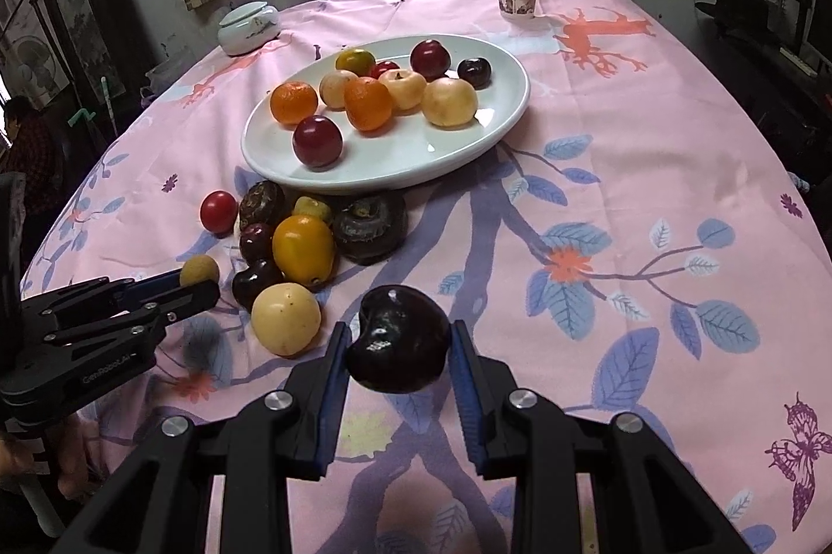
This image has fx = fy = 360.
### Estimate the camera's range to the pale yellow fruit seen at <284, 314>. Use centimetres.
17.2 cm.

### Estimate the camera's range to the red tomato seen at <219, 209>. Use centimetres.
25.0 cm.

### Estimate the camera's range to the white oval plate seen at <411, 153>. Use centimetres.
26.7 cm.

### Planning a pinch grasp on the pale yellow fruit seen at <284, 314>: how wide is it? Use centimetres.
3.7 cm.

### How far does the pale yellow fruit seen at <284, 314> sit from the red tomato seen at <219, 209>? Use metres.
0.127 m.

